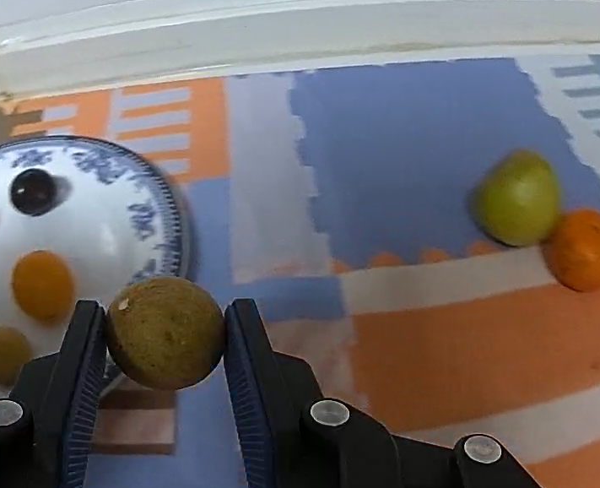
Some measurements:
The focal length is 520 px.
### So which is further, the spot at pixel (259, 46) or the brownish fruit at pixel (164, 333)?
the spot at pixel (259, 46)

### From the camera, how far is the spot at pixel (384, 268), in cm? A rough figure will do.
26 cm

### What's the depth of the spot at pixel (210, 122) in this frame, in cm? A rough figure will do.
34 cm

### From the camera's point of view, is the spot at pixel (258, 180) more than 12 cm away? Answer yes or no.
yes

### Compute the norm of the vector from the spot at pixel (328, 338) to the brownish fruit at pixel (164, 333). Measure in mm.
139 mm

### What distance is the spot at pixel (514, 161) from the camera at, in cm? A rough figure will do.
25 cm

